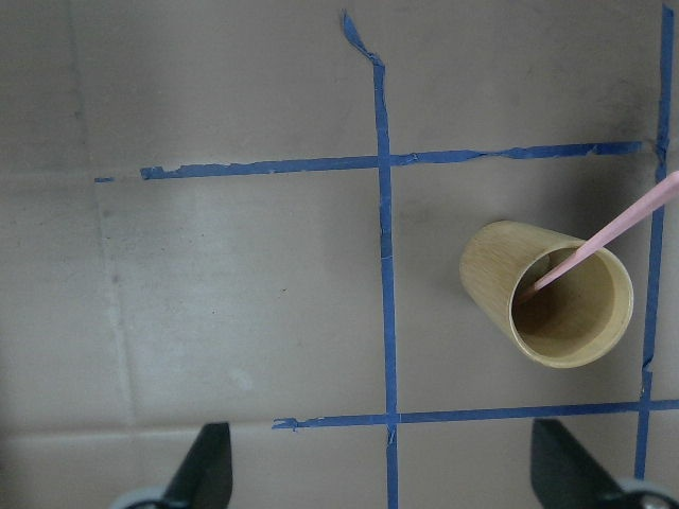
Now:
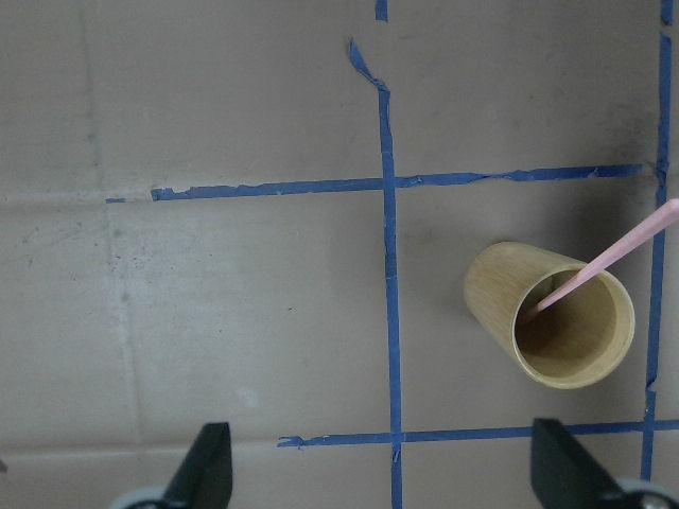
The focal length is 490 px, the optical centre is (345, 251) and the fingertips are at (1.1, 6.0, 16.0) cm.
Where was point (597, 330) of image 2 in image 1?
[595, 308]
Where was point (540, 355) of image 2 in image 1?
[537, 335]
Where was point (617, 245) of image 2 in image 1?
[616, 221]
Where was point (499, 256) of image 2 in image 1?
[495, 234]
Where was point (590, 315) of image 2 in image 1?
[588, 293]
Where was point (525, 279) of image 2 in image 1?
[523, 257]
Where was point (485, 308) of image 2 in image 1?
[481, 287]
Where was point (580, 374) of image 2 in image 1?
[578, 354]
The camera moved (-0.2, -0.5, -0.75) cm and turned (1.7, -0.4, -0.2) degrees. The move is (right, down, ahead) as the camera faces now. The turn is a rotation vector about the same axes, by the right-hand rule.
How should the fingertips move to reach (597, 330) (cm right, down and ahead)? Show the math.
Same point in image 1: (595, 308)
Lens distortion: small
Without the rotation = (595, 308) rotated by (-1.7, 0.4, 0.2) degrees = (600, 324)
Parallax in y = 324 - 330 = -6 px, too small to triangulate
Depth by eye ~ 34.7 cm
Right of the camera = (x - centre x) * depth / focal length = (597 - 345) * 34.7 / 490 = 17.8 cm
Down from the camera = (y - centre y) * depth / focal length = (330 - 251) * 34.7 / 490 = 5.6 cm
Offset = (right, down, depth) - fingertips = (17.8, 5.6, 34.7) - (1.1, 6.0, 16.0) = (16.7, -0.4, 18.7) cm
Between the fingers? no
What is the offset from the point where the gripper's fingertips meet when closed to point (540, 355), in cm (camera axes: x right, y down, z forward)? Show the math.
Same point in image 1: (537, 335)
Lens distortion: small
Without the rotation = (537, 335) rotated by (-1.7, 0.4, 0.2) degrees = (542, 351)
Parallax in y = 351 - 355 = -4 px, too small to triangulate
Depth by eye ~ 36.9 cm
Right of the camera = (x - centre x) * depth / focal length = (540 - 345) * 36.9 / 490 = 14.7 cm
Down from the camera = (y - centre y) * depth / focal length = (355 - 251) * 36.9 / 490 = 7.8 cm
Offset = (right, down, depth) - fingertips = (14.7, 7.8, 36.9) - (1.1, 6.0, 16.0) = (13.6, 1.8, 20.9) cm
Between the fingers? no
